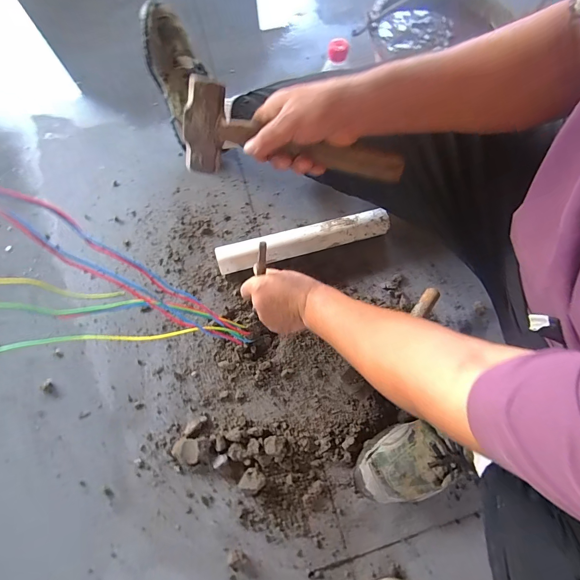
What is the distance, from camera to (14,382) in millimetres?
601

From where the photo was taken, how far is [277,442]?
54.6cm

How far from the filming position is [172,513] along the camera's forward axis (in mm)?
541

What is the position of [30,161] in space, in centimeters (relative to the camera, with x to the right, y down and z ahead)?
(-55.5, -27.8, 72.9)

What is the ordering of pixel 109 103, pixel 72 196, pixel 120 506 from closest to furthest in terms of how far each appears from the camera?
pixel 120 506 → pixel 72 196 → pixel 109 103

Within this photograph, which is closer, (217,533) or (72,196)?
(217,533)

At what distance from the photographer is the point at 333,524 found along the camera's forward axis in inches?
20.99

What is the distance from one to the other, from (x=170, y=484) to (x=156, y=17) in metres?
0.755

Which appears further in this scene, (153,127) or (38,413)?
(153,127)

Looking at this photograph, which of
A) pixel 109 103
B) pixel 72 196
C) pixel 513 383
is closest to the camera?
pixel 513 383

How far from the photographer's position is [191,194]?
2.297ft

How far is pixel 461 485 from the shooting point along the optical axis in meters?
0.546

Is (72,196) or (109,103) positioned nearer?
(72,196)

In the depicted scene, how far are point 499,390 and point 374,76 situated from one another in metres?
0.299

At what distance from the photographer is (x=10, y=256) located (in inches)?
26.61

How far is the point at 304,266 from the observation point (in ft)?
2.101

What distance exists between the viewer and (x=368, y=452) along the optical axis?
514mm

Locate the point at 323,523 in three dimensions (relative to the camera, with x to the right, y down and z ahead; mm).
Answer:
(52, 354, 533)

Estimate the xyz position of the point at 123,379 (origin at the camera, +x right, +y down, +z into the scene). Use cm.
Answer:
(-28.6, 15.1, 59.9)

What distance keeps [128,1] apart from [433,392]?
118.9 cm

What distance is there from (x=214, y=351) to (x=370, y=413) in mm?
284

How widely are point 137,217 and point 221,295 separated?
245 mm

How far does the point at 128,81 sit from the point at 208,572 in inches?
38.48
